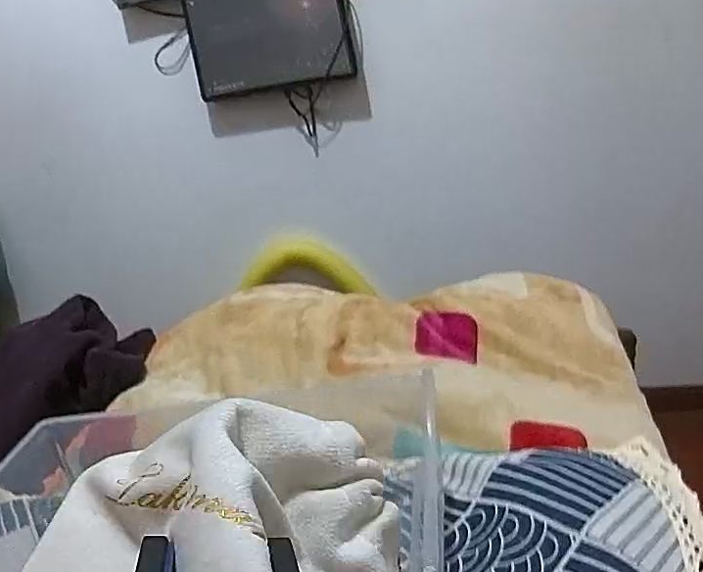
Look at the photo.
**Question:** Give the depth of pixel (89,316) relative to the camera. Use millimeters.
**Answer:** 898

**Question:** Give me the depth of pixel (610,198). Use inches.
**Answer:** 59.3

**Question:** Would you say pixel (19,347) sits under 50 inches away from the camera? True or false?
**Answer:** True.

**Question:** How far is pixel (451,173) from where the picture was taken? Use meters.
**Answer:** 1.530

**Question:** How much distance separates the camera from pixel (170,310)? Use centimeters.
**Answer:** 168.7

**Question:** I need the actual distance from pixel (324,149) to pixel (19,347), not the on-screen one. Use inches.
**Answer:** 37.6

